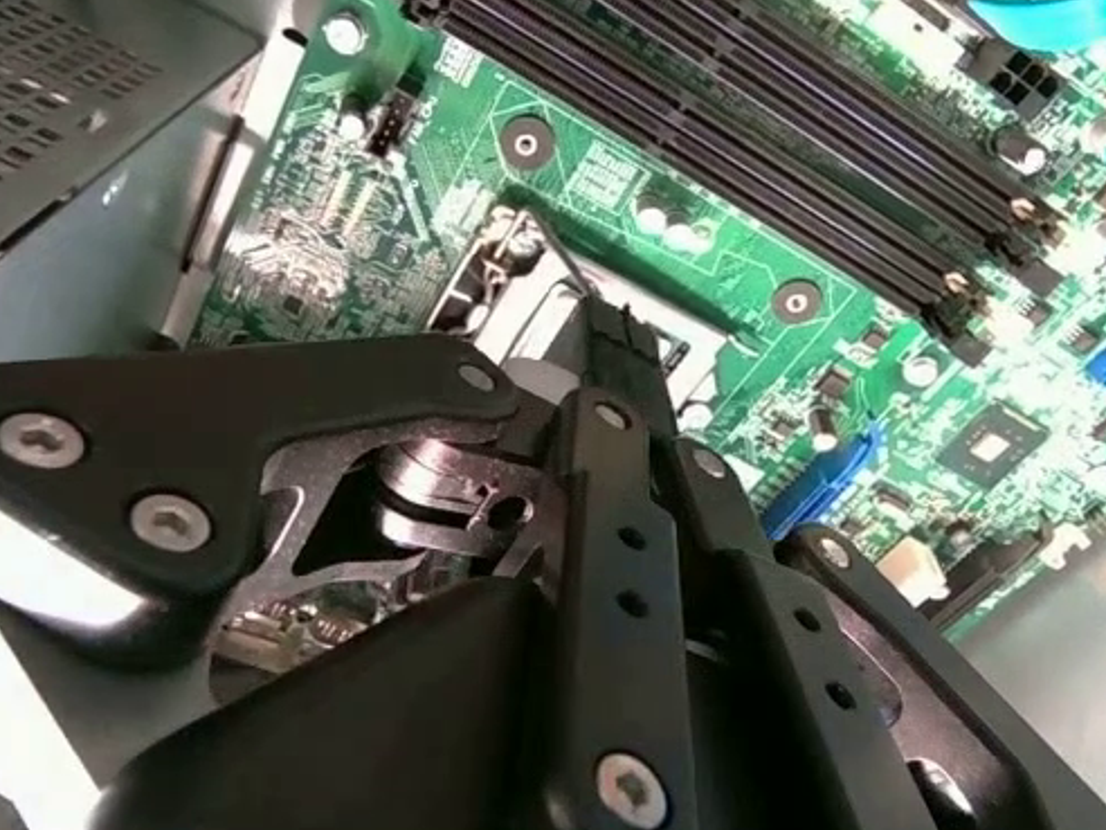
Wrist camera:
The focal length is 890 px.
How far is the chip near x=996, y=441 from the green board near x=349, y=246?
175 millimeters

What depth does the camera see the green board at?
210 millimeters

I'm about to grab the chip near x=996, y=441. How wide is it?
22 millimeters

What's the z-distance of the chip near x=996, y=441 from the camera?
237 millimeters

